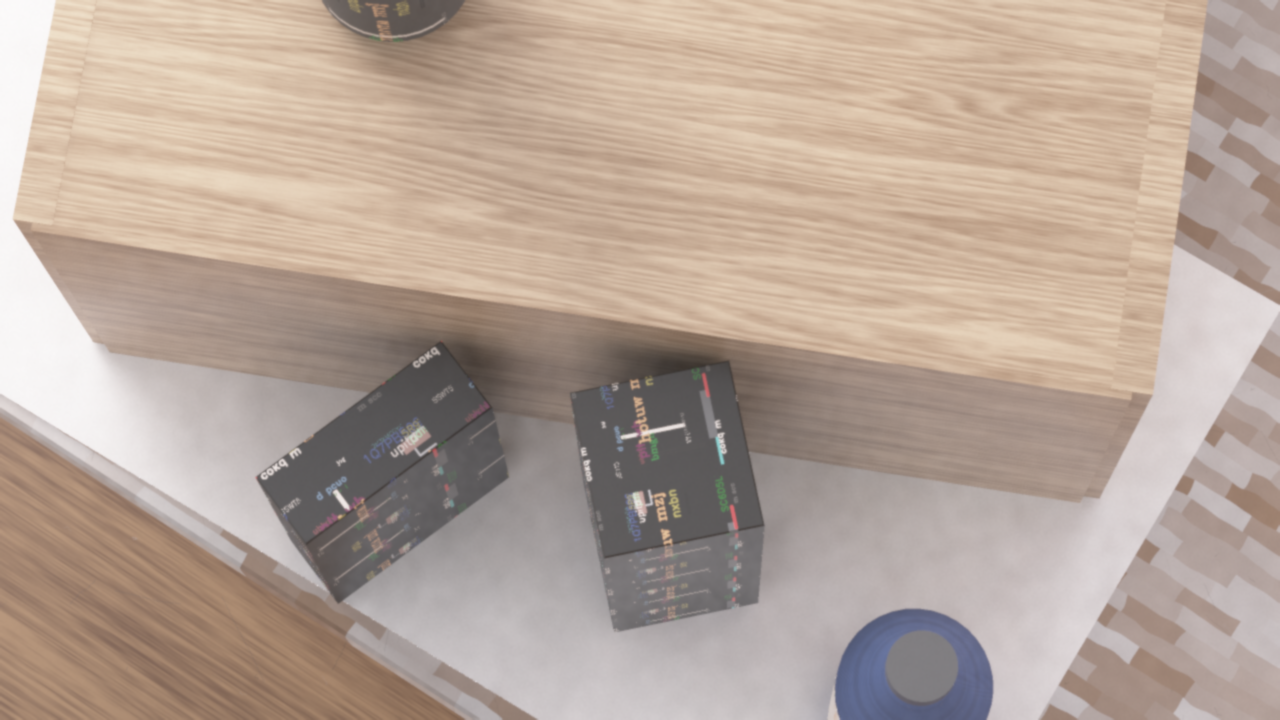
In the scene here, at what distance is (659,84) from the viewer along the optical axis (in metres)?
1.776

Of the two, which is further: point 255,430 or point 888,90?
point 255,430

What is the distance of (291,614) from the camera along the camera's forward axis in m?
2.715

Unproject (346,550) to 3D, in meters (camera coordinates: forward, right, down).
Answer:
(1.880, -0.130, 0.085)

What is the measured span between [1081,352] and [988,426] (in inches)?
4.07

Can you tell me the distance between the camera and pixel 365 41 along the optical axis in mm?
1782

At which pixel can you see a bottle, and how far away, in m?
[913,671], 1.758 m

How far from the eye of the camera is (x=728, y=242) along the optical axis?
5.778 feet

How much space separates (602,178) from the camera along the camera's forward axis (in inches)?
69.60

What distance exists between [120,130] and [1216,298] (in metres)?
0.543

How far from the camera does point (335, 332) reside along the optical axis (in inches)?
73.66

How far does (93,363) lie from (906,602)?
400mm

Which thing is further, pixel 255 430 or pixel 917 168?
pixel 255 430

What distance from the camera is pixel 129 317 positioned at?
1912mm

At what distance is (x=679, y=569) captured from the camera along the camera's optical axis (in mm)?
1831

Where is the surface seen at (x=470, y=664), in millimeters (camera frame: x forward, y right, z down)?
(1967, -79, 142)

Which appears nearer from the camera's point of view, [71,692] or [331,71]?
[331,71]

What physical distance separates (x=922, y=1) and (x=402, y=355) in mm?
294
